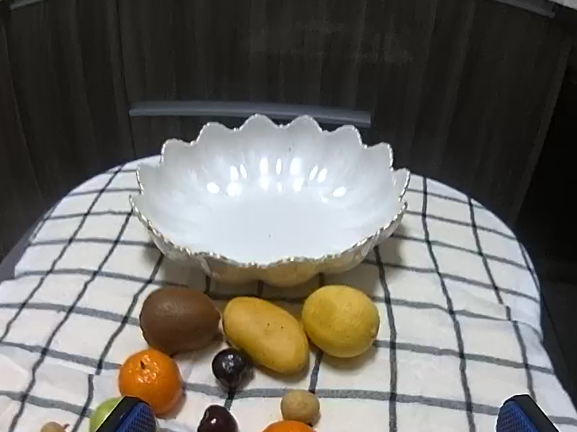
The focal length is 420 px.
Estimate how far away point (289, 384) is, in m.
0.311
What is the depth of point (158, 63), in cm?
80.8
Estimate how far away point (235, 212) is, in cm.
46.1
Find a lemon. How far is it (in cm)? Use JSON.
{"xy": [339, 317], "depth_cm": 30.5}
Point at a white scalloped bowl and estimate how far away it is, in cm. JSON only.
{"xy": [279, 204], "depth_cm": 48.2}
